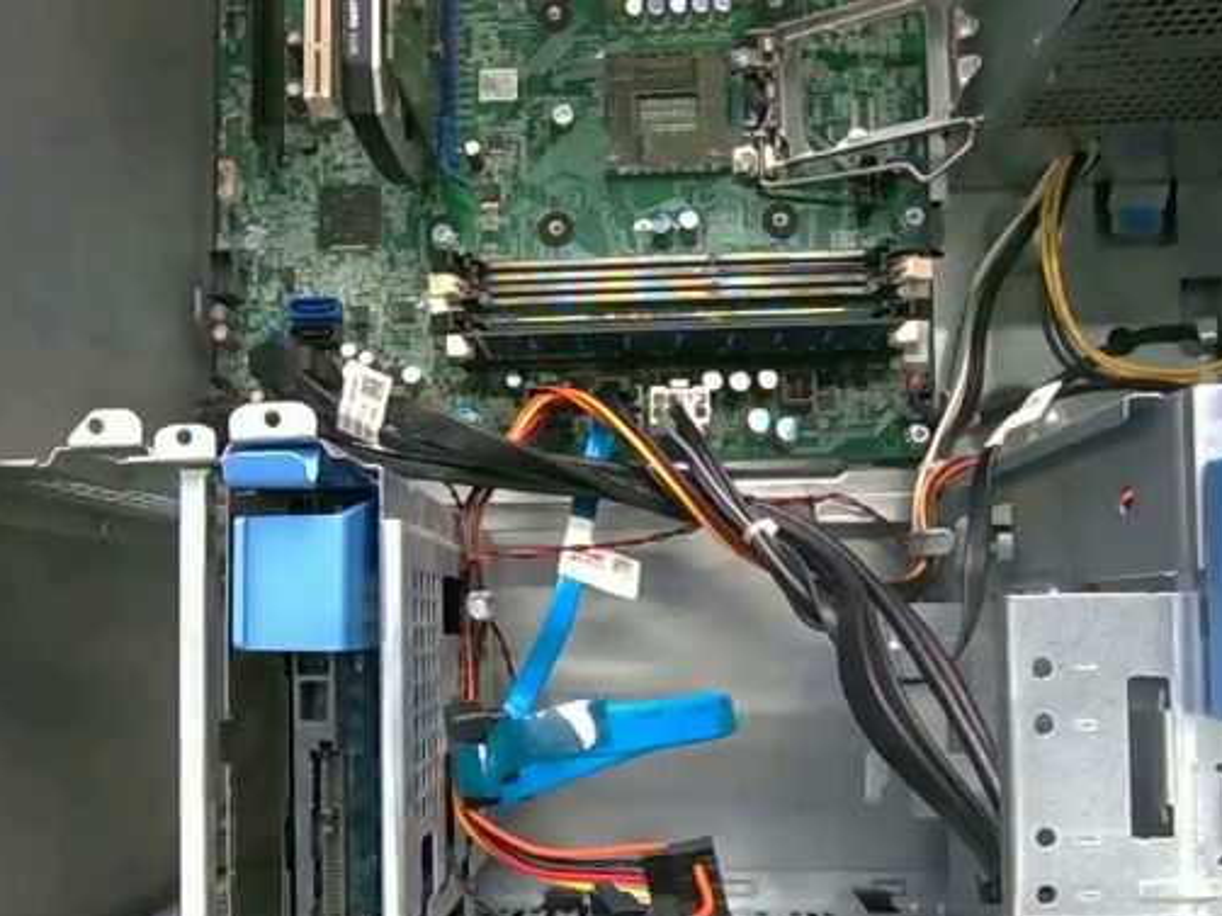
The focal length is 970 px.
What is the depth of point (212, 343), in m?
0.330
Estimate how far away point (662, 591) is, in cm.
33.9
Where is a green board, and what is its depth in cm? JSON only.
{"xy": [314, 224], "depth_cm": 33.2}
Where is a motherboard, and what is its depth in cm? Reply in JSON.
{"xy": [487, 200], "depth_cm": 32.7}
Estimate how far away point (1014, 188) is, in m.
0.322
